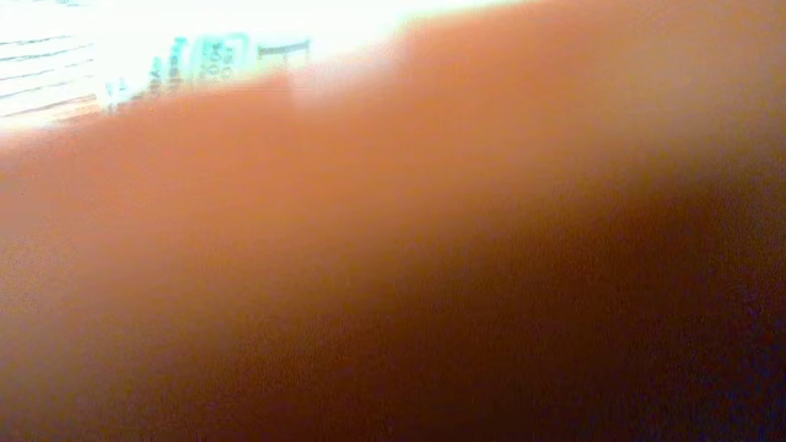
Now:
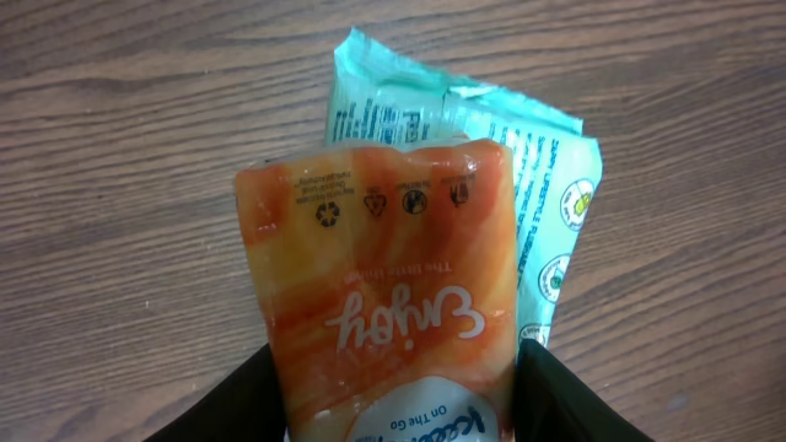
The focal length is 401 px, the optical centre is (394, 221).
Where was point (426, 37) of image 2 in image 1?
out of view
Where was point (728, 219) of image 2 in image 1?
out of view
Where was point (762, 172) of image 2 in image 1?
out of view
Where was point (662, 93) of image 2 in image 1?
out of view
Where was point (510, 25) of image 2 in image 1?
out of view
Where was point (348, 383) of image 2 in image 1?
moved
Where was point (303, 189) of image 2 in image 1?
moved
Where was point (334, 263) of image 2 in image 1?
moved
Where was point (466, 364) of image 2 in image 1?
moved
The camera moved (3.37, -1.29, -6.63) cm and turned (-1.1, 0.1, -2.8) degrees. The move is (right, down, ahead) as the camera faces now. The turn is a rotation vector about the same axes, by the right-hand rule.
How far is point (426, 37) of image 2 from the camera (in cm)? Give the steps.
Same point in image 1: out of view, so can't triangulate
Estimated depth: about 19.9 cm
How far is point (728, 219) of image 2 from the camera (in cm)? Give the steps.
Same point in image 1: out of view, so can't triangulate
Estimated depth: about 22.9 cm
